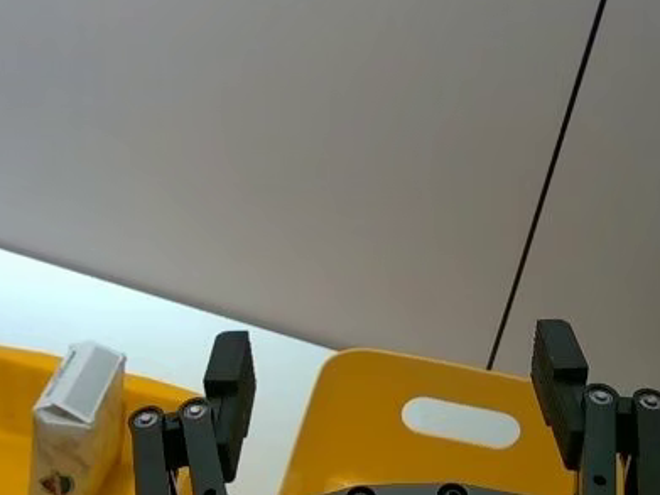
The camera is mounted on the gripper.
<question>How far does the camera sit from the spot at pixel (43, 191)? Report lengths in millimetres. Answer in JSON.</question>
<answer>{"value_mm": 637}</answer>
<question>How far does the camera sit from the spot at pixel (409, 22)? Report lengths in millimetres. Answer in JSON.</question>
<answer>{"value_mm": 465}</answer>
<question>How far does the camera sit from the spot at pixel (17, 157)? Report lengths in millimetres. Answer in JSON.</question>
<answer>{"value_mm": 626}</answer>
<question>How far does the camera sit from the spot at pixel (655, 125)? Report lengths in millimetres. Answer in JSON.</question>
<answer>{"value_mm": 445}</answer>
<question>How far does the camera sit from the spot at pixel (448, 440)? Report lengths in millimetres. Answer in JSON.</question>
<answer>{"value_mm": 454}</answer>
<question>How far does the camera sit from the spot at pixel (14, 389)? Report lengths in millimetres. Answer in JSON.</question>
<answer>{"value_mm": 456}</answer>
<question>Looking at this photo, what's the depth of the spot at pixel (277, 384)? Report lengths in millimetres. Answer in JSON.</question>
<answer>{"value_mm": 568}</answer>
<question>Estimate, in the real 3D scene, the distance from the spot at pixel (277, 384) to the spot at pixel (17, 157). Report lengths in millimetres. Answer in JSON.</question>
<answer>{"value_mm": 320}</answer>
